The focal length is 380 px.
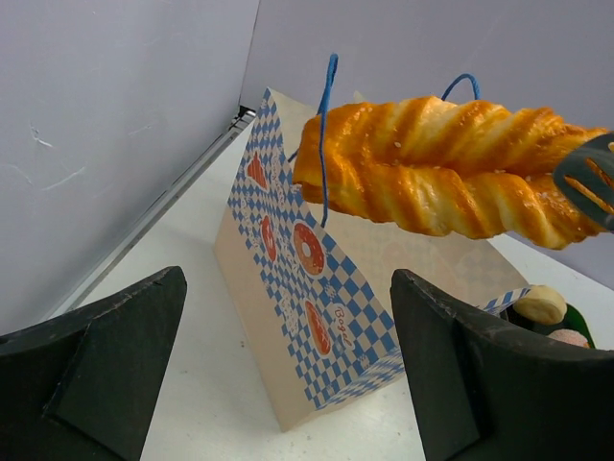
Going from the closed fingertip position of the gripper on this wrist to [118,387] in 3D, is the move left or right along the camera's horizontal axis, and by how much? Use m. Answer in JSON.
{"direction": "left", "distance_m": 0.042}

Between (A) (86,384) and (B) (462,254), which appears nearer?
(A) (86,384)

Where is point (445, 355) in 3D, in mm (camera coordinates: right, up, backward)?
(37, -30, -94)

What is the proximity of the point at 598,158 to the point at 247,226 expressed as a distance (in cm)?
34.0

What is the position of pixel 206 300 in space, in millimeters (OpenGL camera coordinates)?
(-129, -91, -521)

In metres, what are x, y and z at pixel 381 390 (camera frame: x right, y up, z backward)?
(0.113, -0.215, -0.517)

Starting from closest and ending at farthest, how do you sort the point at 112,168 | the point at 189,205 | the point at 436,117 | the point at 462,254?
the point at 436,117, the point at 462,254, the point at 112,168, the point at 189,205

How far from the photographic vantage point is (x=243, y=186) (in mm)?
453

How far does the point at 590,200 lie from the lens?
225mm

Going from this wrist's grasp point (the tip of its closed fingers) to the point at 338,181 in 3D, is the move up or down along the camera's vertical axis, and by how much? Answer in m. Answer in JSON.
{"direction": "up", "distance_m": 0.054}

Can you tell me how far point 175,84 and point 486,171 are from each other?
0.440m

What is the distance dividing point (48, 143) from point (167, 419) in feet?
1.031

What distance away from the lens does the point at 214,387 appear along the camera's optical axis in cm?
45.5

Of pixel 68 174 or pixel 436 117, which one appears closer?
pixel 436 117

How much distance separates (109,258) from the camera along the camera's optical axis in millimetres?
537

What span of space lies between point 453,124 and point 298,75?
0.567 metres

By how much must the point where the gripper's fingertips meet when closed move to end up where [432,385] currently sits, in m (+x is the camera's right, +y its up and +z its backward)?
(0.042, -0.025, 0.046)

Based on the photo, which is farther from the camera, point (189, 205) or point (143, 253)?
point (189, 205)

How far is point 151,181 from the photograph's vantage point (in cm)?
59.4

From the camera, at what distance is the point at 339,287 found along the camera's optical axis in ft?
0.956

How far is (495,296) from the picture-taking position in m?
0.336

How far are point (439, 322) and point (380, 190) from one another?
0.580ft

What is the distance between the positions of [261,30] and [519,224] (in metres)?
0.644

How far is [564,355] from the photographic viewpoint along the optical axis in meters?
0.062

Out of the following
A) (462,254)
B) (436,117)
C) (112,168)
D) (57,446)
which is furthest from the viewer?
(112,168)

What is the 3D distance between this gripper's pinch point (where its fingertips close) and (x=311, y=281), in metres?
0.173

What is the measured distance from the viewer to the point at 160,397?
43.2 cm
